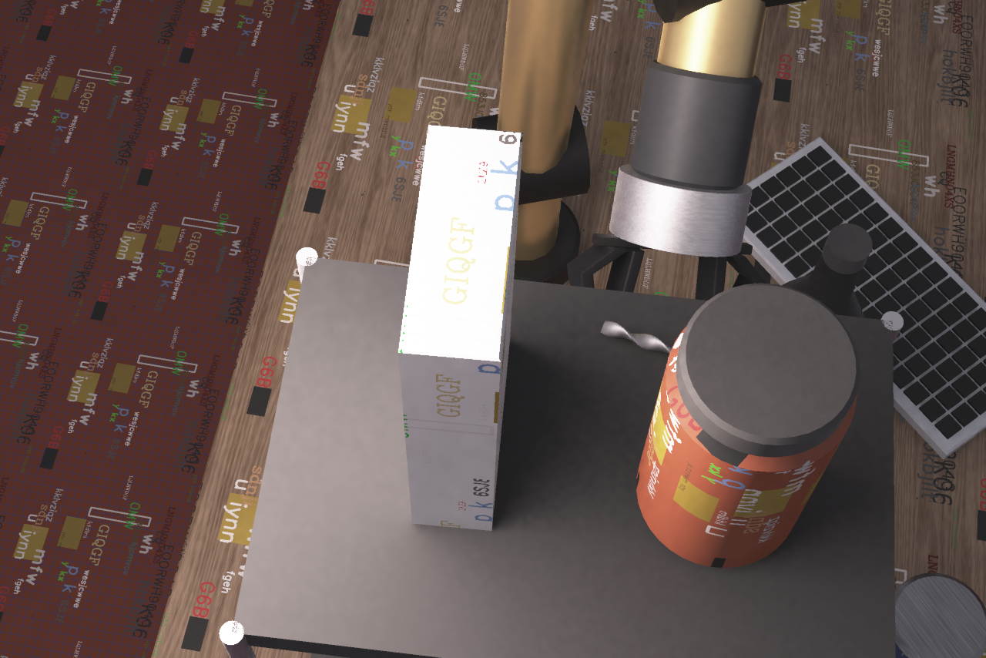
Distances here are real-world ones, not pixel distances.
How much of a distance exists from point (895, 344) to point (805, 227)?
5.27 inches

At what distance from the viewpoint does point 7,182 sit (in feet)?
7.536

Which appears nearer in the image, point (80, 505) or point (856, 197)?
point (856, 197)

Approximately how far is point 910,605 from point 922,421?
22.1 centimetres

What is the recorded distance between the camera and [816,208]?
53.69 inches

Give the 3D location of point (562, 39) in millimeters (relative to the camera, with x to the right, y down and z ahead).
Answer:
(46, -192, 1007)

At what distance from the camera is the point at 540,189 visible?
1199 millimetres

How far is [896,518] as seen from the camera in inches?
49.04

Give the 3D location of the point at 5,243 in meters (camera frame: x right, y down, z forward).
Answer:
(-0.725, -0.128, 2.248)

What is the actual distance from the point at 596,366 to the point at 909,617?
1.645ft

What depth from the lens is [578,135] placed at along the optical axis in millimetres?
1187

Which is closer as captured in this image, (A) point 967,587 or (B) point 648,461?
(B) point 648,461

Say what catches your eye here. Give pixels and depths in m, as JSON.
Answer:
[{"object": "keyboard", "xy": [885, 283], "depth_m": 1.329}]

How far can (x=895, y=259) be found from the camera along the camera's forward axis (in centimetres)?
134.1

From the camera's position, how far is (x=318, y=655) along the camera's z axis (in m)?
0.902

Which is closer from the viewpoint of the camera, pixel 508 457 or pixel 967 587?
pixel 508 457

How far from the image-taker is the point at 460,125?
4.655 feet

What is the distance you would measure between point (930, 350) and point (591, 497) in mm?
710
